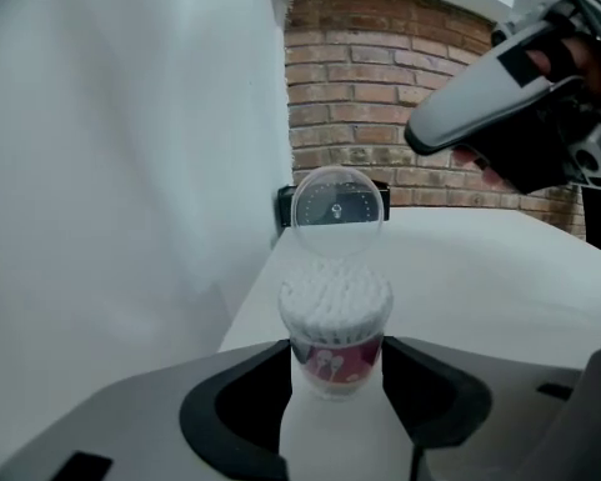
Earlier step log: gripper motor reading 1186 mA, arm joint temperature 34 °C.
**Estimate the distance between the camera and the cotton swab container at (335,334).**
6.4cm

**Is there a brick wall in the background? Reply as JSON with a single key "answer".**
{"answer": "yes"}

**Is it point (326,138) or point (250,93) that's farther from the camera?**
point (326,138)

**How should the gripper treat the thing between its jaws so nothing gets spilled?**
Keep it upright and squeeze gently, because its lid is open and the contents could tip out.

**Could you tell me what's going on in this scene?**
A gripper with dark fingertips is around a small clear tub of white cotton swabs with its lid flipped open, above a white surface. Behind it are a pale wall, a brick wall and a dark object at the back of the surface. At the upper right, a hand is holding a grey and black device.

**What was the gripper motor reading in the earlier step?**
1186 mA

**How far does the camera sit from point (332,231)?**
35.8cm

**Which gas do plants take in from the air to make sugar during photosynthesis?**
Plants take in carbon dioxide.

